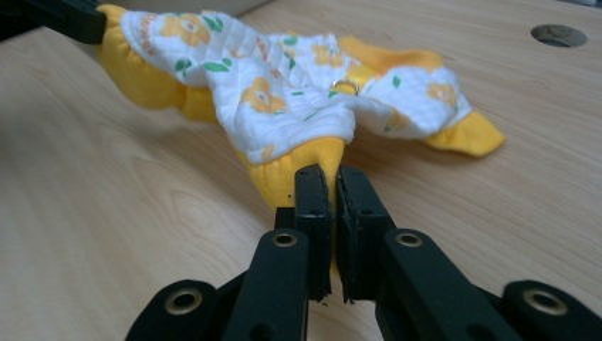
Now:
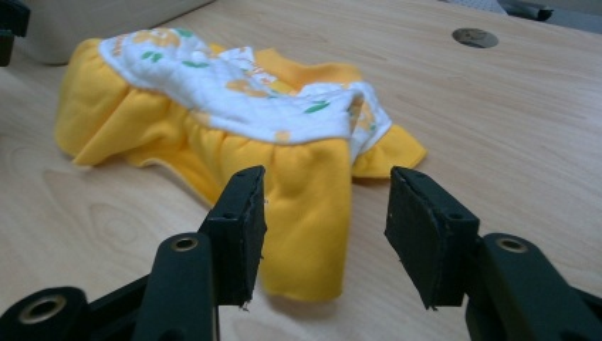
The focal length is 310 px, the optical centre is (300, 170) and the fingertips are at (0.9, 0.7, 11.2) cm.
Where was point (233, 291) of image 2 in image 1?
[317, 287]
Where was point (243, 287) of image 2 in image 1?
[325, 283]
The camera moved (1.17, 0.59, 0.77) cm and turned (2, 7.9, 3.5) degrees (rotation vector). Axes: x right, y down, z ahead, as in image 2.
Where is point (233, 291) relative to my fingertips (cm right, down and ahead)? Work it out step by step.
In image 1: (317, 287)
Lens distortion: small
Corrected for the turn = (317, 287) rotated by (-2, -7.9, -3.5) degrees = (282, 300)
Disparity in x = 282 - 233 = 49 px
Pixels from centre = 282 - 300 = -18 px
Depth = (focal length * move right - pixels from centre * move ahead) / disparity = (310 * 1.17 - (-18) * 0.77) / 49 = (362.7 - (-13.86)) / 49 = 376.56 / 49 = 7.7 cm
Right of the camera = (x - centre x) * depth / focal length = (233 - 300) * 7.7 / 310 = -1.7 cm
Down from the camera = (y - centre y) * depth / focal length = (291 - 170) * 7.7 / 310 = 3.0 cm
From the fingertips = (right, down, depth) - fingertips = (-1.7, 3.0, 7.7) - (0.9, 0.7, 11.2) = (-2.6, 2.3, -3.5) cm
Between the fingers? maybe
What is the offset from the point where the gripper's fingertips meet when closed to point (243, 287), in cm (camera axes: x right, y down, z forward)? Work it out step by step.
In image 1: (325, 283)
Lens distortion: small
Corrected for the turn = (325, 283) rotated by (-2, -7.9, -3.5) degrees = (290, 295)
Disparity in x = 290 - 243 = 47 px
Pixels from centre = 290 - 300 = -10 px
Depth = (focal length * move right - pixels from centre * move ahead) / disparity = (310 * 1.17 - (-10) * 0.77) / 47 = (362.7 - (-7.7)) / 47 = 370.4 / 47 = 7.9 cm
Right of the camera = (x - centre x) * depth / focal length = (243 - 300) * 7.9 / 310 = -1.5 cm
Down from the camera = (y - centre y) * depth / focal length = (287 - 170) * 7.9 / 310 = 3.0 cm
From the fingertips = (right, down, depth) - fingertips = (-1.5, 3.0, 7.9) - (0.9, 0.7, 11.2) = (-2.4, 2.3, -3.3) cm
Between the fingers? maybe
